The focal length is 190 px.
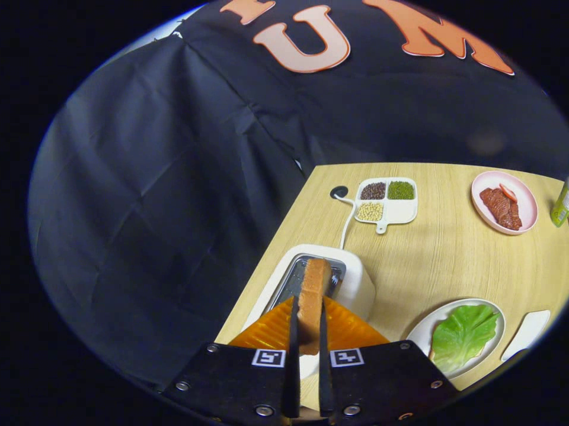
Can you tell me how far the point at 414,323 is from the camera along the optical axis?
0.230 metres

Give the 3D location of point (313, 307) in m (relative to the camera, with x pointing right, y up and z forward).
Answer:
(0.018, -0.072, 0.113)

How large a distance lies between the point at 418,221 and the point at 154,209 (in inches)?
35.35

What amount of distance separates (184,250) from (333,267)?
0.730 metres

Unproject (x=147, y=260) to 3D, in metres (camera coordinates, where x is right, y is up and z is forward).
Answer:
(-0.571, -0.208, 0.632)

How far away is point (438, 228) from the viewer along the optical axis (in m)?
0.330

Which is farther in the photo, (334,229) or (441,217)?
(334,229)

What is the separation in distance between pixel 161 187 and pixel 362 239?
0.770m

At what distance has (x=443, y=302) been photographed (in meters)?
0.224

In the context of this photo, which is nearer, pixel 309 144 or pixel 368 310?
pixel 368 310

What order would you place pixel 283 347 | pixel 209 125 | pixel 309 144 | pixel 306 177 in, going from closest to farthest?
pixel 283 347
pixel 209 125
pixel 309 144
pixel 306 177

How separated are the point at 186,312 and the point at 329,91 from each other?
1.186 m

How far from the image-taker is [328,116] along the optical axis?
68.2 centimetres

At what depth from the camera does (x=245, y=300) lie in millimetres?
465

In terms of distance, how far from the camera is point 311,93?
616 mm

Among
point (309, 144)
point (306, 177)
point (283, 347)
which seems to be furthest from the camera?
point (306, 177)

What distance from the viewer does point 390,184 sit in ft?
1.551

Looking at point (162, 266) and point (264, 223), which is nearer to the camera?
point (162, 266)

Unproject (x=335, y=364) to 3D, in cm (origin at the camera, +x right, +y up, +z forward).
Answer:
(1.8, -6.9, 5.2)

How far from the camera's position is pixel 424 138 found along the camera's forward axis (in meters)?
0.480

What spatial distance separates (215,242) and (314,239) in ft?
1.746

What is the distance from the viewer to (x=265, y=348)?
7.2 centimetres

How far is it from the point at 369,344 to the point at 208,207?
862 millimetres
